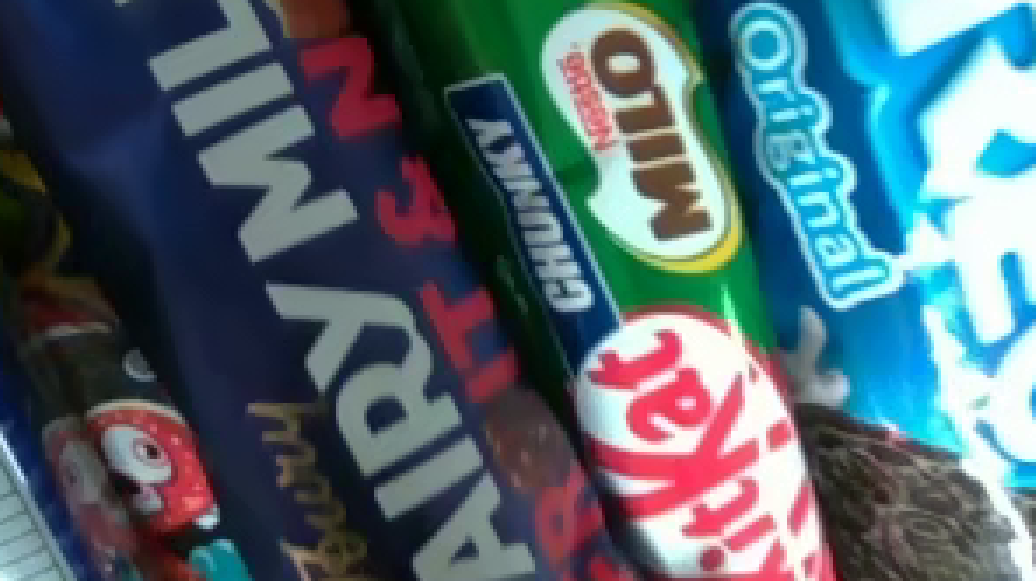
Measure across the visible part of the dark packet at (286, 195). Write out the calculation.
Real size ≈ 2.8 cm
Endpoints: (109, 291), (402, 134)
Size in the image = √((402 − 109)² + (291 − 134)²) = 332 px
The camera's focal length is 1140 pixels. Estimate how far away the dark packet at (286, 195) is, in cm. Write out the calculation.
Distance from the camera = focal length × real size ÷ size in the image = 1140 × 2.8 ÷ 332 = 9.6 cm
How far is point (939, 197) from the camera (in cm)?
10.8
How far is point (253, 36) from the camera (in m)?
0.091
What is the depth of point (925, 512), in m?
0.127
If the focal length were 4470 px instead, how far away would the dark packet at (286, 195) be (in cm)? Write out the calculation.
Distance from the camera = focal length × real size ÷ size in the image = 4470 × 2.8 ÷ 332 = 37.7 cm
